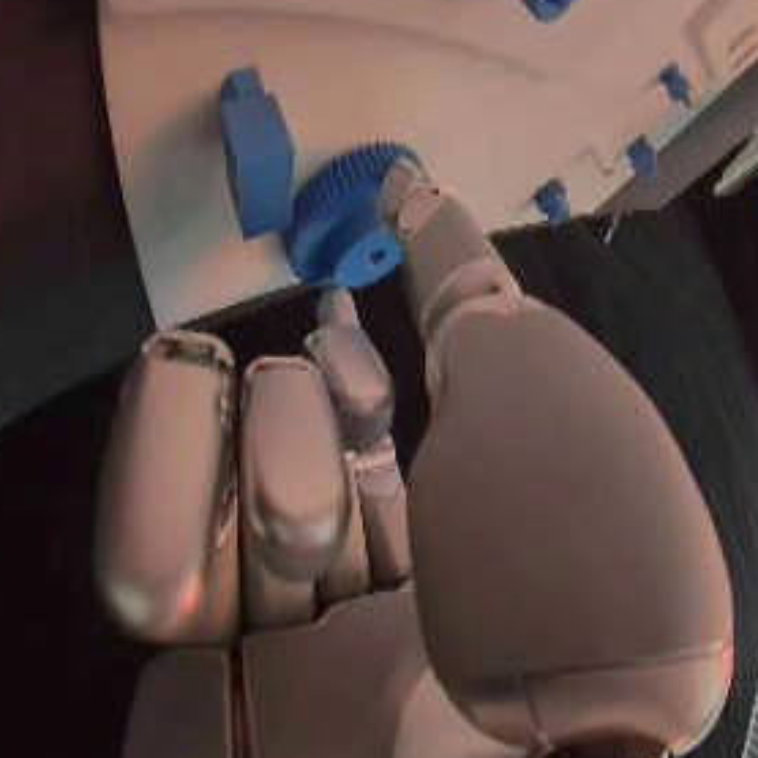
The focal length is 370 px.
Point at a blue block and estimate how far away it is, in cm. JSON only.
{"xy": [252, 154], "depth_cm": 6.1}
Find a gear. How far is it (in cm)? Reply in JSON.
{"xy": [344, 216], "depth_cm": 11.4}
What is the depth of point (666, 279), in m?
1.443
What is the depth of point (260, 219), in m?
0.074
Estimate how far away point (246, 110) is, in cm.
6.3
